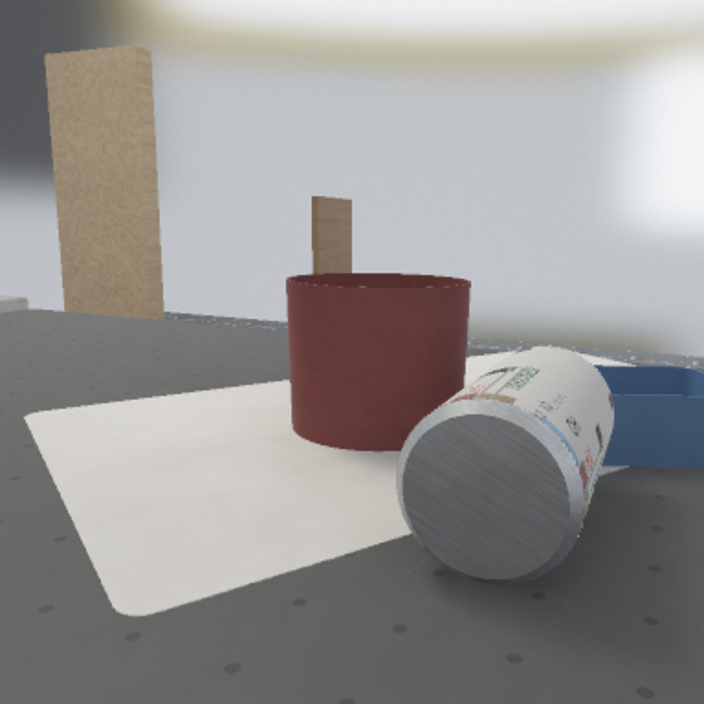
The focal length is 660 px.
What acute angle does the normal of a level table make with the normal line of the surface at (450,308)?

about 89 degrees

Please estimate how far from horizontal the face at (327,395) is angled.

about 88 degrees

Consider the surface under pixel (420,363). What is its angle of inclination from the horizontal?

about 88 degrees

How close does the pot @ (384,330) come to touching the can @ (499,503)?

about 3.5 cm

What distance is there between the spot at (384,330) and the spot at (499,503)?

about 14.9 cm

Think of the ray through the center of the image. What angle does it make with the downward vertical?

about 79 degrees

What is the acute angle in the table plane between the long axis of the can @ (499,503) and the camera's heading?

about 27 degrees

